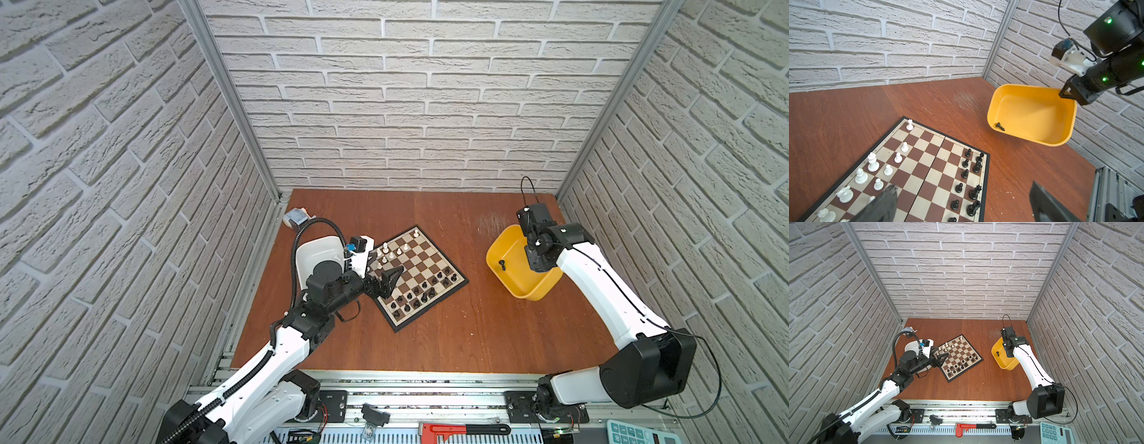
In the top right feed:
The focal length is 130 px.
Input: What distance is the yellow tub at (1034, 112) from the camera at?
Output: 0.469 m
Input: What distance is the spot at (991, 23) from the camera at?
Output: 0.725 m
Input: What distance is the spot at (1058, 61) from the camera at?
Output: 0.352 m
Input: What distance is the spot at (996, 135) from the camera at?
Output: 0.516 m
